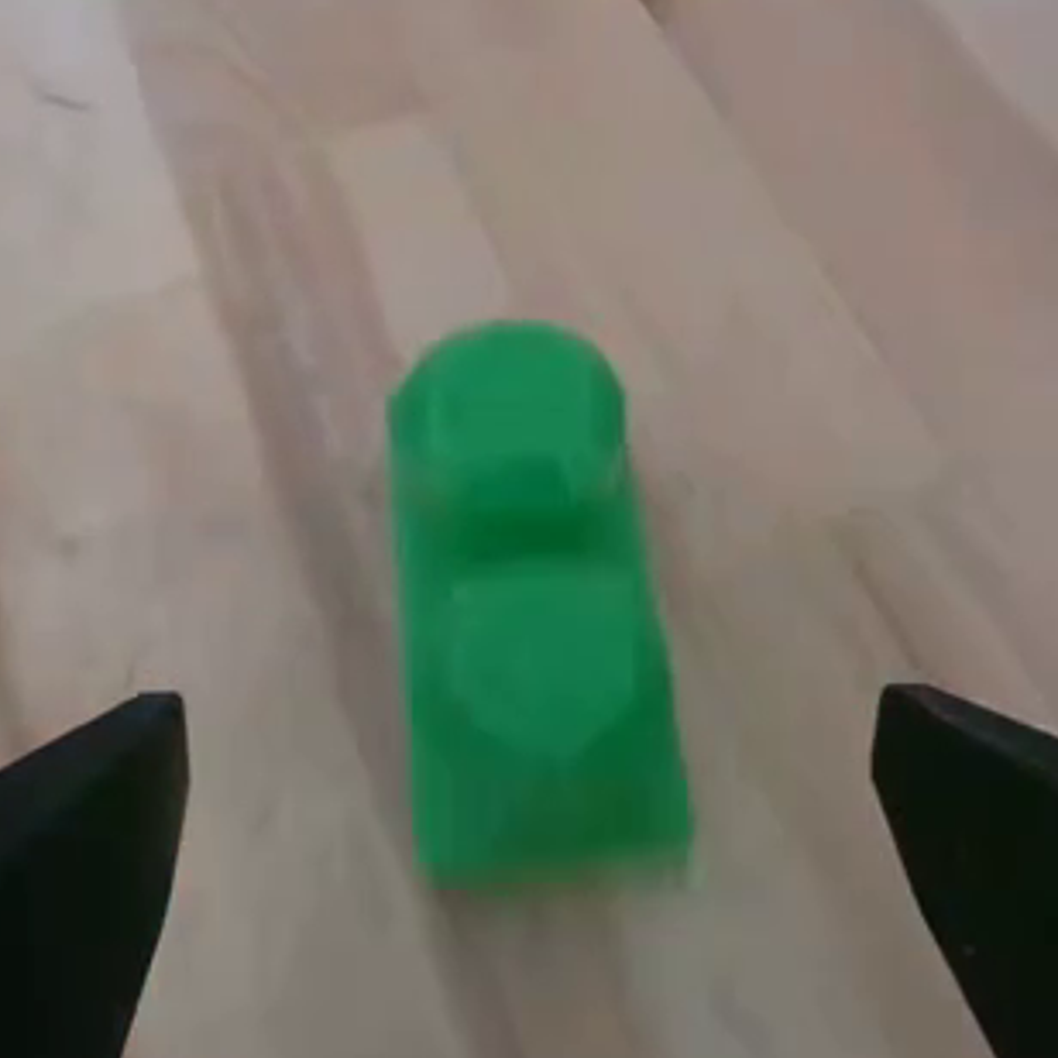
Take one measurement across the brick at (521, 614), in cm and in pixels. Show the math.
Real size ~ 7.0 cm
Edge pixels: (479, 323), (561, 880)
Apparent size = sqrt((561 - 479)**2 + (880 - 323)**2) = 563 px
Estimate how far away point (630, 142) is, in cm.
19.6
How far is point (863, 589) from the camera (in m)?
0.156
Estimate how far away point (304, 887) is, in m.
0.144
